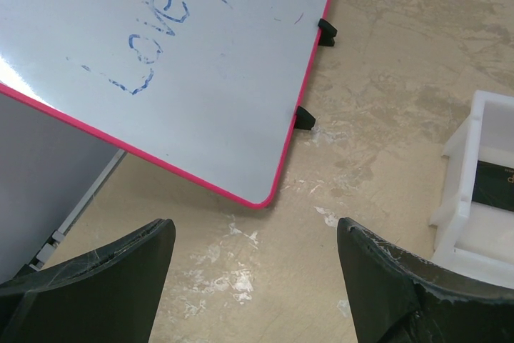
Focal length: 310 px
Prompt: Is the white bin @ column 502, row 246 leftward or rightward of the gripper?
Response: Right

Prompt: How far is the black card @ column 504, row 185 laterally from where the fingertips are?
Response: 10.7 inches right

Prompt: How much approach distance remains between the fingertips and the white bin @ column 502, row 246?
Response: 3.1 inches

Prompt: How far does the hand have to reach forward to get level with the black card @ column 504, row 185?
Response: 5.5 inches

